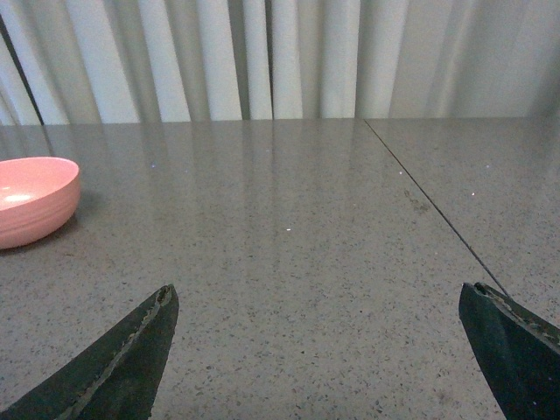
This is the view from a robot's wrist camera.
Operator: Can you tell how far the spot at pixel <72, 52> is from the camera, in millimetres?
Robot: Looks like 656 mm.
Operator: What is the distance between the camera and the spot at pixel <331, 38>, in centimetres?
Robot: Roughly 66.0 cm.
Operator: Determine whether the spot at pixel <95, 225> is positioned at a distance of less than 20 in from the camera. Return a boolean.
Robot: True
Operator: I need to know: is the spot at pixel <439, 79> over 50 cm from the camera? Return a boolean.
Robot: True
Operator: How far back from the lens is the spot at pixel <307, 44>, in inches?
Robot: It's about 26.3 in away.
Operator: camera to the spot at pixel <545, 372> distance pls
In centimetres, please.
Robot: Roughly 7.2 cm from the viewpoint.
